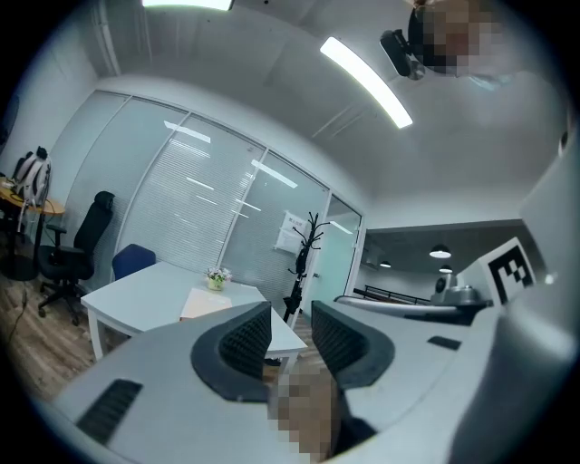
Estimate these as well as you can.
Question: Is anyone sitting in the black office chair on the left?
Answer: No, the black office chair is empty.

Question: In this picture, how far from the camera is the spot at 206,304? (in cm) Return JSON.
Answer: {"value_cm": 55}

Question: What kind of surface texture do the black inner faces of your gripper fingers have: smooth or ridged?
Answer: Ridged

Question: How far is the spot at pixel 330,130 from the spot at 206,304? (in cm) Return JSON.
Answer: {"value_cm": 269}

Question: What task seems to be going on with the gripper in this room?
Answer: Handling or testing a hand-held gripper

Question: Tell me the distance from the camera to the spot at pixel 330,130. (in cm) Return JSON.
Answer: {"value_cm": 192}

